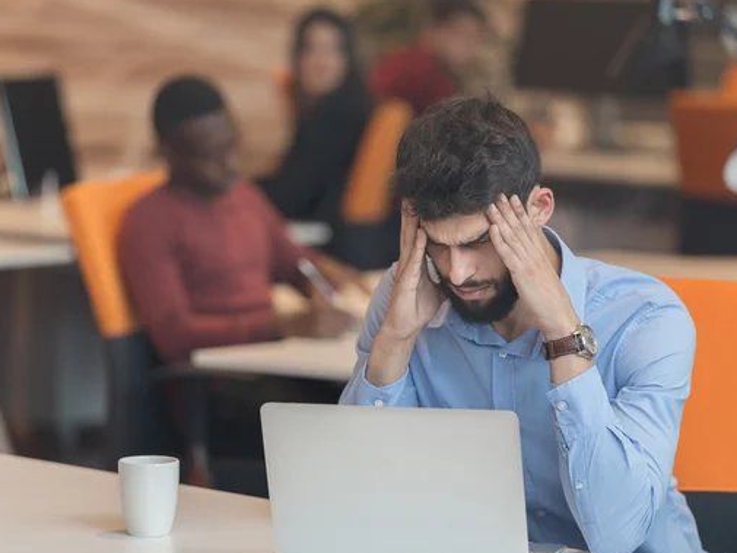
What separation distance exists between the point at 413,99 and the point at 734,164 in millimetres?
5282

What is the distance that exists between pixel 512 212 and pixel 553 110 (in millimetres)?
9140

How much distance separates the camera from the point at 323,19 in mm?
10390

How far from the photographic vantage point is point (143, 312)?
20.6ft

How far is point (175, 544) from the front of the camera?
3320 mm

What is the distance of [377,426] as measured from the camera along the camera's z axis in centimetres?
300

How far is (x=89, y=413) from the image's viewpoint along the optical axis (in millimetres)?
8671

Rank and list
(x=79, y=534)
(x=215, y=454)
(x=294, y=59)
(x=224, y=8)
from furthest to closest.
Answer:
(x=224, y=8) > (x=294, y=59) > (x=215, y=454) > (x=79, y=534)

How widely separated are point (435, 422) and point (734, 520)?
1072mm

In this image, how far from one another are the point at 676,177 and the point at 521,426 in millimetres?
7276

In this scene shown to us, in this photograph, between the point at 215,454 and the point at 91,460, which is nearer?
the point at 215,454

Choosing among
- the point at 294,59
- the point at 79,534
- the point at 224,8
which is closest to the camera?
the point at 79,534

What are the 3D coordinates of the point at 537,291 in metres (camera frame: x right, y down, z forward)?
(0.20, 0.02, 3.39)

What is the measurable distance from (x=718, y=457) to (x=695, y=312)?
204 mm

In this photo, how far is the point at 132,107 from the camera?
486 inches

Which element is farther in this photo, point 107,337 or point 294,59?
point 294,59

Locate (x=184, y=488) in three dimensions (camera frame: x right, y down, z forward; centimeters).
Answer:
(-24, 28, 378)

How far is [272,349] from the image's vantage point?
5.81 m

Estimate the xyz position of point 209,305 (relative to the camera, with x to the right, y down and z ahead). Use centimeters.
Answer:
(-37, 7, 663)

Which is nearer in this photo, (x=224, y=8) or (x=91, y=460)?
(x=91, y=460)

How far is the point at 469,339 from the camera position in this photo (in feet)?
12.1

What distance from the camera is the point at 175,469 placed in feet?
11.2

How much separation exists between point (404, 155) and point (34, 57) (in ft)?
27.8
